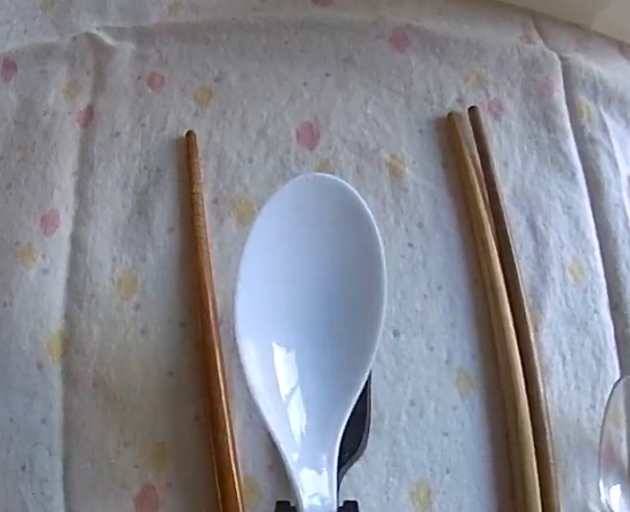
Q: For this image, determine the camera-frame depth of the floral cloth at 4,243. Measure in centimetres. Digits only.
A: 15.7
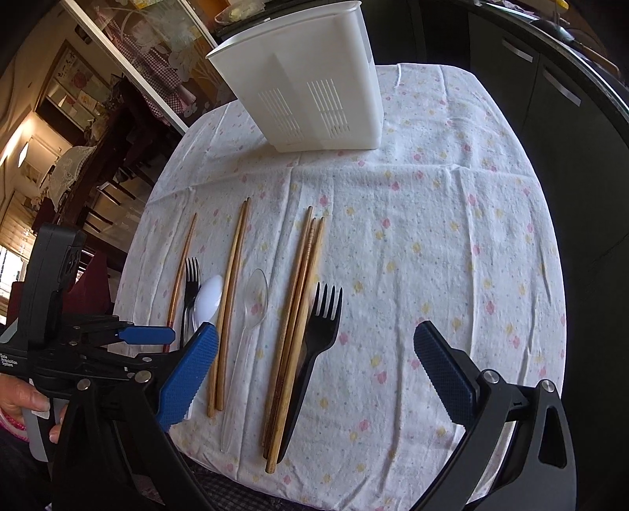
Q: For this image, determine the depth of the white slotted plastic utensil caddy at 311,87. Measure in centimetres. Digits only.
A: 17.6
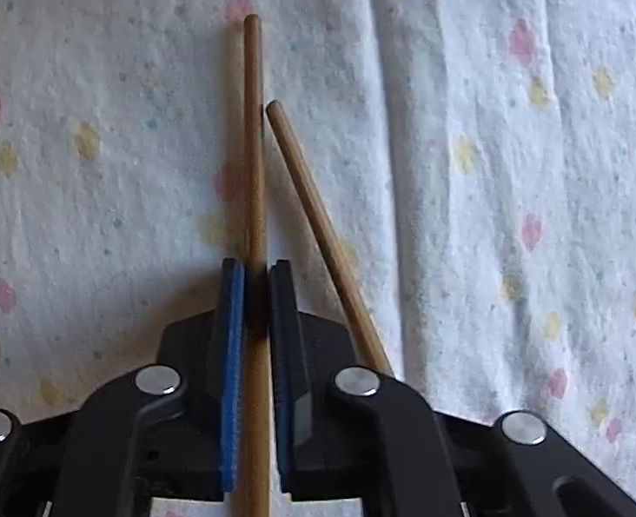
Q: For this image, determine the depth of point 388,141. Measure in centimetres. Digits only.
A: 12.9
